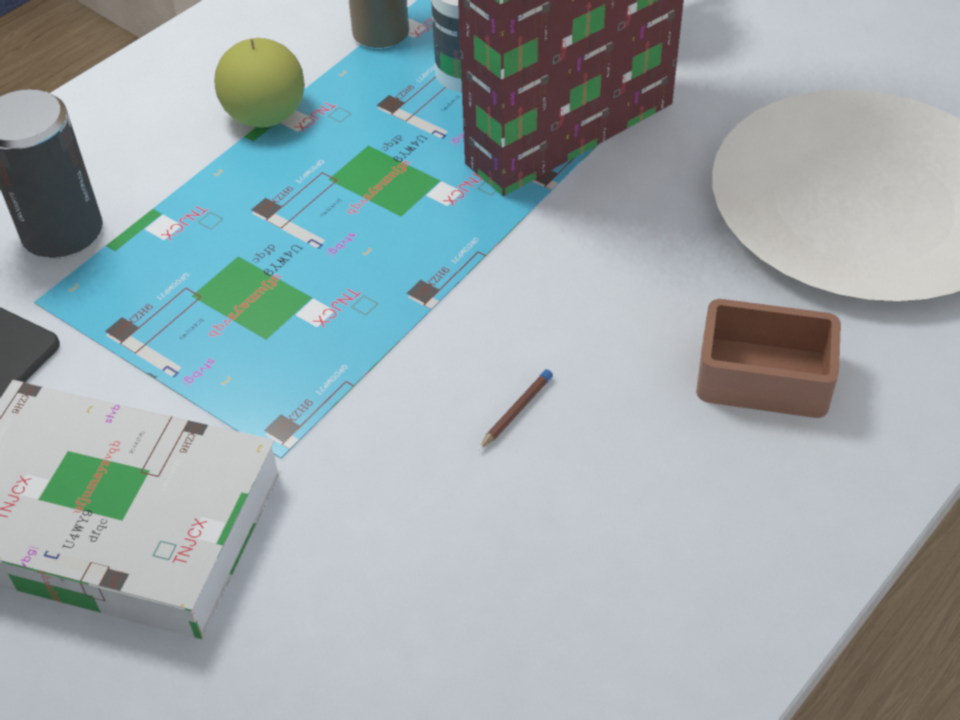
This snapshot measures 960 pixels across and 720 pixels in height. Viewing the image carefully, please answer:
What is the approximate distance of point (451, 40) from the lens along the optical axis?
1149 millimetres

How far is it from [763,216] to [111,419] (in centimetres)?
52.3

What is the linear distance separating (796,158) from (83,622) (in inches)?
26.35

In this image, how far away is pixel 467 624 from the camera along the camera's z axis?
0.848 metres

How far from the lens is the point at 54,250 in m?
1.055

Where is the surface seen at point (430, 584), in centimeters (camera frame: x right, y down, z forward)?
(-3.2, 14.5, 86.7)

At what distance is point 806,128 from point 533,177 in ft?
0.777

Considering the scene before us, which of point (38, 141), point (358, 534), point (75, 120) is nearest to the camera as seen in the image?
point (358, 534)

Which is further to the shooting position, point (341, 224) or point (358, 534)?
point (341, 224)

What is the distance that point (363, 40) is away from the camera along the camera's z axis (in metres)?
1.223

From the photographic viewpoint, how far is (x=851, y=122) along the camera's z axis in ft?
3.730

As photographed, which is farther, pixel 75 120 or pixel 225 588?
pixel 75 120

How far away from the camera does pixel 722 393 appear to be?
94.8 cm

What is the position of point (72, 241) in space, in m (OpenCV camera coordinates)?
(-0.320, -0.093, 1.054)

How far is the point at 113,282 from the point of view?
1047 mm

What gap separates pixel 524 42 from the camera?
0.999 meters

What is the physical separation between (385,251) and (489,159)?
0.377ft

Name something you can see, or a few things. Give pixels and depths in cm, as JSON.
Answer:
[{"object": "plate", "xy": [848, 192], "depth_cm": 109.1}, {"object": "tray", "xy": [770, 348], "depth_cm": 98.6}]
